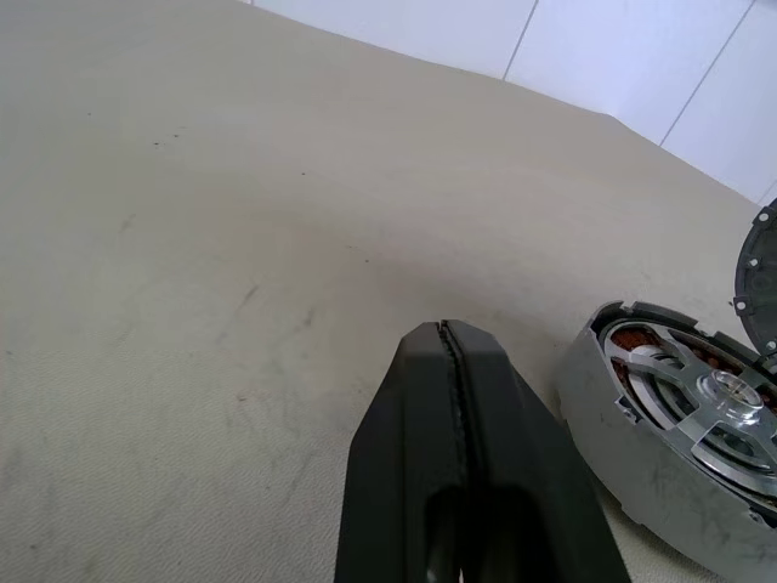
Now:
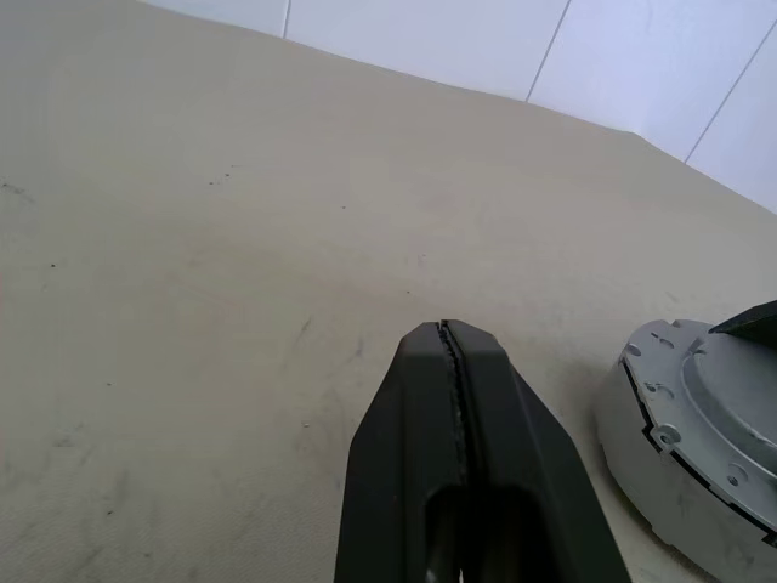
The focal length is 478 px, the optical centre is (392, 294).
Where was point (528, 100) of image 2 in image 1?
[505, 78]
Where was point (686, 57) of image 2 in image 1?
[662, 39]
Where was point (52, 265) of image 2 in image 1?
out of view
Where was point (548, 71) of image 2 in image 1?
[524, 49]
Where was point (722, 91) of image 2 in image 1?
[697, 75]
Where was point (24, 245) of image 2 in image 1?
out of view
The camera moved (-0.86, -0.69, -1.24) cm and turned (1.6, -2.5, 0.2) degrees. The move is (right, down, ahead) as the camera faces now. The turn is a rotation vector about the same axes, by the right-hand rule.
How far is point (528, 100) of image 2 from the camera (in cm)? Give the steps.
Match in image 1: (505, 78)
Lens distortion: small
Without the rotation = (505, 78) rotated by (-1.6, 2.5, -0.2) degrees = (525, 91)
Parallax in y = 91 - 100 = -9 px, too small to triangulate
Estimated depth ≈ 67.2 cm
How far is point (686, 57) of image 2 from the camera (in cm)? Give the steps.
Match in image 1: (662, 39)
Lens distortion: small
Without the rotation = (662, 39) rotated by (-1.6, 2.5, -0.2) degrees = (685, 49)
Parallax in y = 49 - 57 = -8 px, too small to triangulate
Estimated depth ≈ 69.9 cm
